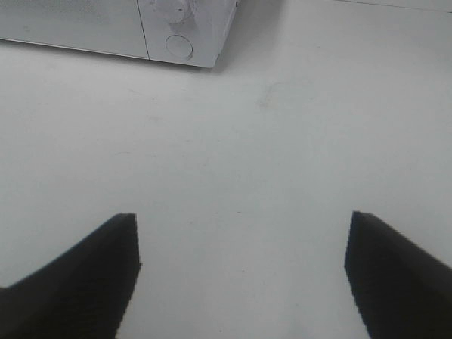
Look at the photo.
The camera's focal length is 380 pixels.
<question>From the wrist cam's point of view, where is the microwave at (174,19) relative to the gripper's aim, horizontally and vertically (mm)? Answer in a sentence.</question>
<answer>The sideways and vertical offset from the gripper's axis to the microwave at (174,19) is 73 mm to the left and 49 mm up.</answer>
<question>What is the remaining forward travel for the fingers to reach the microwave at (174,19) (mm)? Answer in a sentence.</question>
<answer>Measured along the approach axis, the fingertips are short of the microwave at (174,19) by 375 mm.</answer>
